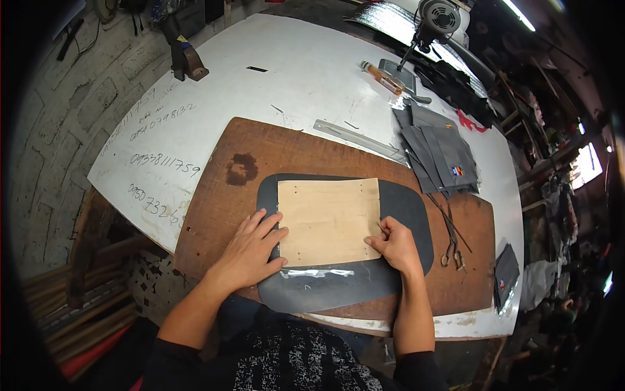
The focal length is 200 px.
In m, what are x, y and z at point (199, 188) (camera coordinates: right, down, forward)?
(-0.252, -0.023, 0.383)

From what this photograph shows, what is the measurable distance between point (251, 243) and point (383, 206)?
0.311m

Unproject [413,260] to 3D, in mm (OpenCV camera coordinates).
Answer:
(186, 116, 335)

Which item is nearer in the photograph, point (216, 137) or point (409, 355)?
point (409, 355)

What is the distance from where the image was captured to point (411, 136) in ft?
1.773

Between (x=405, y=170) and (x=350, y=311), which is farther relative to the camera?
(x=405, y=170)

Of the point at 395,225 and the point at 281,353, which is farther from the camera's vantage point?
the point at 395,225

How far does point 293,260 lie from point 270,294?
0.082m

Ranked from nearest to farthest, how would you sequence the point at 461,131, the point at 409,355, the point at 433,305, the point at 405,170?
the point at 409,355 < the point at 433,305 < the point at 405,170 < the point at 461,131

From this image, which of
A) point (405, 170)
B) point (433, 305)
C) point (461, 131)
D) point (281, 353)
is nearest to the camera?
point (281, 353)

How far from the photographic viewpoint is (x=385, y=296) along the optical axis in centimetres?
38.6

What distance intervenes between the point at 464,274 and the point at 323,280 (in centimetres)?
42.7

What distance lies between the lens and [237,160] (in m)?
0.427

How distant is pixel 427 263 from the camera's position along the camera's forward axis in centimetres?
42.4

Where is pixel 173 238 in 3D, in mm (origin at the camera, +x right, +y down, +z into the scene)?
(-311, 87, 355)

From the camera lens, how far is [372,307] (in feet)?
1.215

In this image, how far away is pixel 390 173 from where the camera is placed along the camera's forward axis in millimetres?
491

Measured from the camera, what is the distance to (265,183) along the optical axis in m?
0.421

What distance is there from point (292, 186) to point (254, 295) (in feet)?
0.772

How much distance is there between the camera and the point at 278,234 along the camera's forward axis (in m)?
0.347

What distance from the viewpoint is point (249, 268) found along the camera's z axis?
0.958 ft

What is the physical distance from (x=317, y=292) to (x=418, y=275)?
19.9 centimetres

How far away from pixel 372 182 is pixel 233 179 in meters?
0.301
